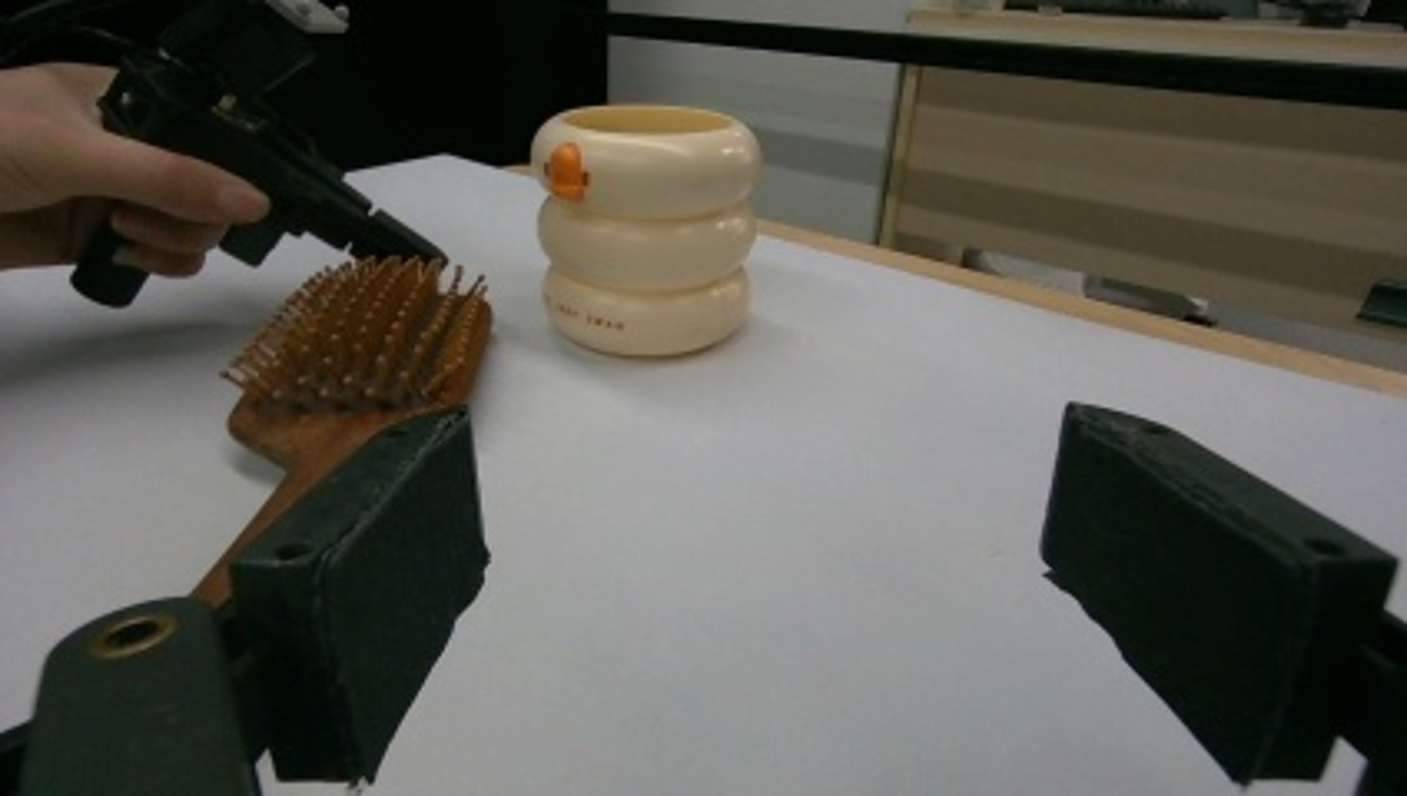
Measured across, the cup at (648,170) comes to 9.7 cm.
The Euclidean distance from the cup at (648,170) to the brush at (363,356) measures 13.0 cm.
